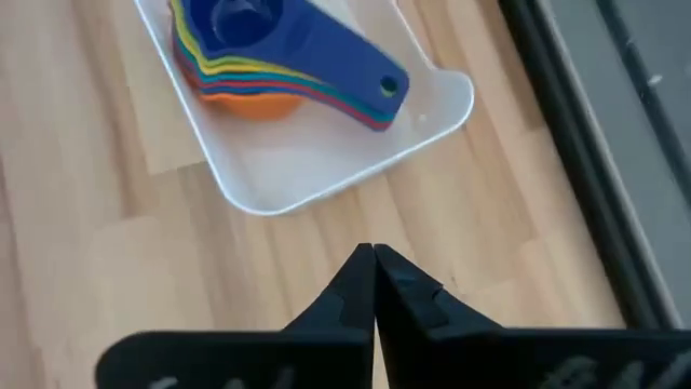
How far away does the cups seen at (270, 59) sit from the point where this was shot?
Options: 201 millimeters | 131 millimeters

201 millimeters

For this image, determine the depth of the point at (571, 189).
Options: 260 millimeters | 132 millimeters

260 millimeters

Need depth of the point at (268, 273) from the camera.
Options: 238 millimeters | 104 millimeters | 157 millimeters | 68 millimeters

238 millimeters

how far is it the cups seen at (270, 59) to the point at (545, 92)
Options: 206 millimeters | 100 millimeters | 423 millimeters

206 millimeters

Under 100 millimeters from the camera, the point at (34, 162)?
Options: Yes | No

No

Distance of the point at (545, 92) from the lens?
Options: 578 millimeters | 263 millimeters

263 millimeters

